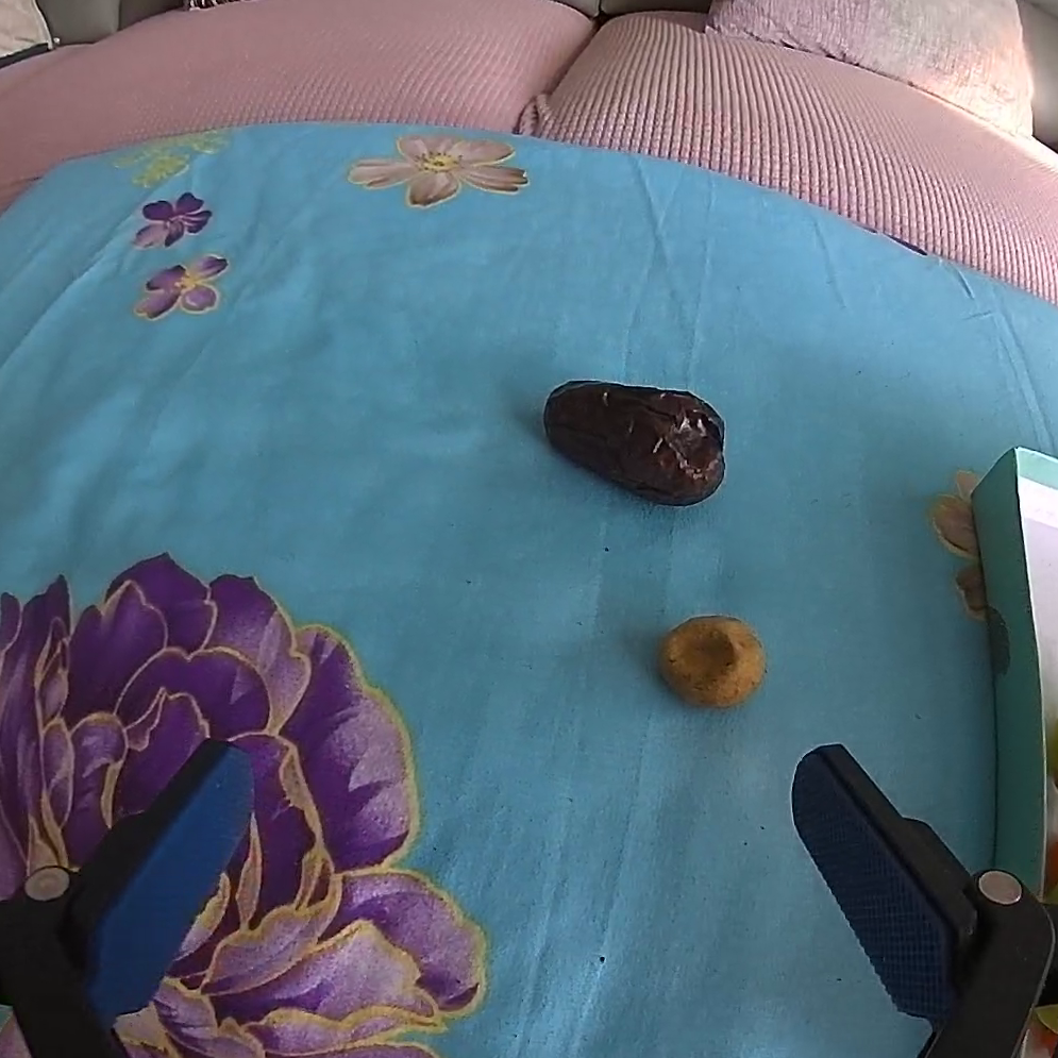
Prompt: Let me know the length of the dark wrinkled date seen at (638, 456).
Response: close to 5.3 cm

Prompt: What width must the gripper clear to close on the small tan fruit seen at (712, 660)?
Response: It's about 2.7 cm across.

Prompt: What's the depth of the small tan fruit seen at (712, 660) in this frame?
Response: Estimated at 15.2 cm.

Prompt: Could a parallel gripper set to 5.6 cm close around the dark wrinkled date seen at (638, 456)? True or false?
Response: True.

